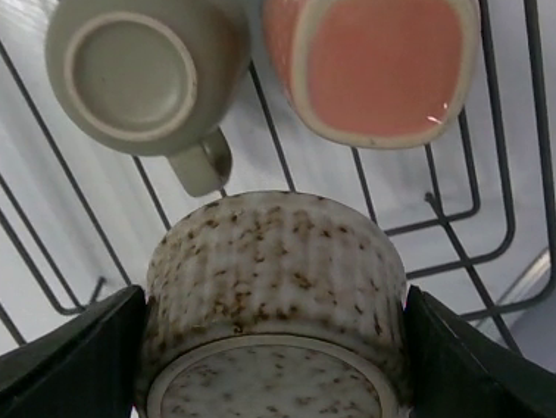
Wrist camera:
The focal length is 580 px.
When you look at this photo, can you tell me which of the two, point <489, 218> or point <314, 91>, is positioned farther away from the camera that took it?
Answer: Point <489, 218>.
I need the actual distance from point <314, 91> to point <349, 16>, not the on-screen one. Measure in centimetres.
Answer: 1.9 cm.
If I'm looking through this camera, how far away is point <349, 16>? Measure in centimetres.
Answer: 13.1 cm.
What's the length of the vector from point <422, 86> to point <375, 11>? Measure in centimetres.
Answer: 2.1 cm.
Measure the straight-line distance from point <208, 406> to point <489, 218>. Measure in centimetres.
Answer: 19.6 cm.
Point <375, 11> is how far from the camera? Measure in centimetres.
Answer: 13.0 cm.
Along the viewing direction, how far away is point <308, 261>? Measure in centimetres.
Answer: 12.3 cm.
